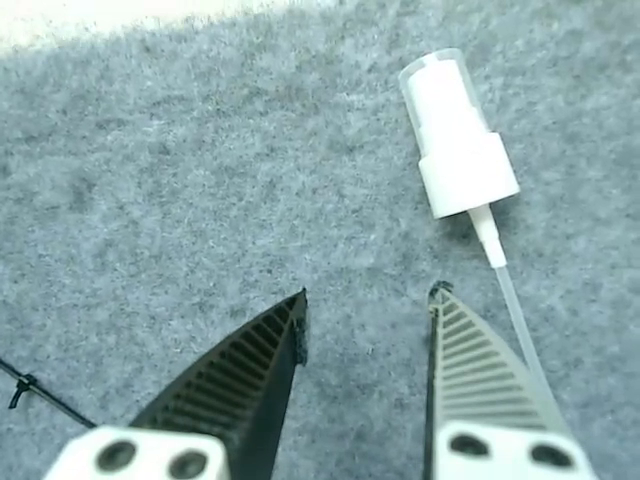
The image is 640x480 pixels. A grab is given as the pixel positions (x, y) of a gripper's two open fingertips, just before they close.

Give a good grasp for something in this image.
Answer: [[374, 165], [531, 110]]

